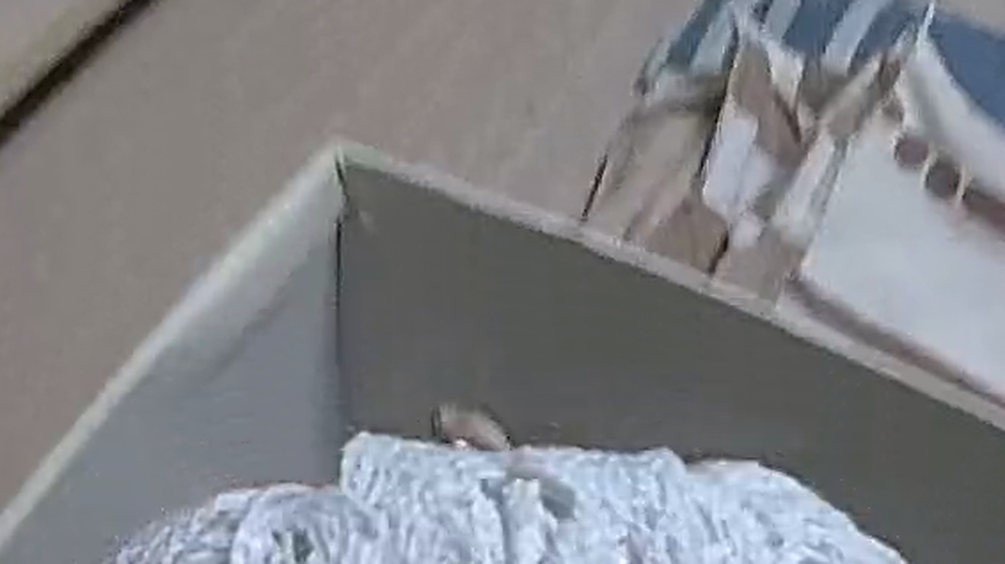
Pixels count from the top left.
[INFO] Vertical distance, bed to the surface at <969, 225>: 2.7 centimetres.
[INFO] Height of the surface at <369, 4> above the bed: 0.0 centimetres.
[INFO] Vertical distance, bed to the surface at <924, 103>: 4.6 centimetres.
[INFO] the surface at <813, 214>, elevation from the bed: 3.0 centimetres.
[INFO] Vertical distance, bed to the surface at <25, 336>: 0.0 centimetres.
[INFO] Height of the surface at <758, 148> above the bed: 3.4 centimetres.
